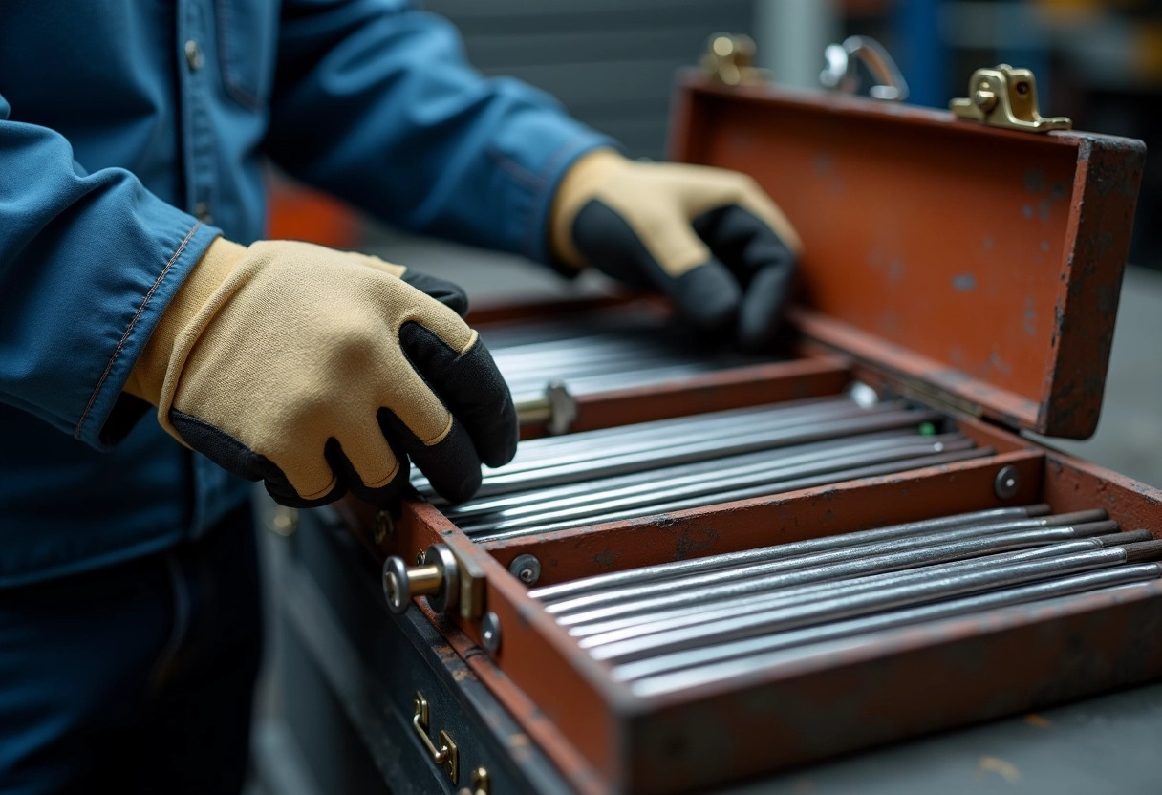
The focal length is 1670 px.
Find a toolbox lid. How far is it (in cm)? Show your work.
Position in the image: (939, 240)
Endpoints: (677, 93), (1109, 341)
Apparent size = √((1109 − 677)² + (341 − 93)²) = 498 px
Actual size ≈ 26.6 cm
Distance from the camera = focal length × actual size ÷ apparent size = 1670 × 26.6 ÷ 498 = 89.2 cm
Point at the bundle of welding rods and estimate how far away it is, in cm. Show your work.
Position in the image: (700, 463)
Endpoints: (426, 497), (989, 450)
Apparent size = √((989 − 426)² + (497 − 450)²) = 565 px
Actual size ≈ 27.8 cm
Distance from the camera = focal length × actual size ÷ apparent size = 1670 × 27.8 ÷ 565 = 82.2 cm
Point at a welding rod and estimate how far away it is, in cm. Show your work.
Position in the image: (848, 586)
Endpoints: (573, 633), (1150, 535)
Apparent size = √((1150 − 573)² + (633 − 535)²) = 585 px
Actual size ≈ 24.1 cm
Distance from the camera = focal length × actual size ÷ apparent size = 1670 × 24.1 ÷ 585 = 68.8 cm
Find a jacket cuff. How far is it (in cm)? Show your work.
Position in the image: (140, 326)
Endpoints: (95, 446), (187, 216)
Apparent size = √((187 − 95)² + (446 − 216)²) = 248 px
Actual size ≈ 10.8 cm
Distance from the camera = focal length × actual size ÷ apparent size = 1670 × 10.8 ÷ 248 = 72.7 cm
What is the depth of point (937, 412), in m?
0.88
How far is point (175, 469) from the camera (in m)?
0.86
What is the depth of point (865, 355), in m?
0.94
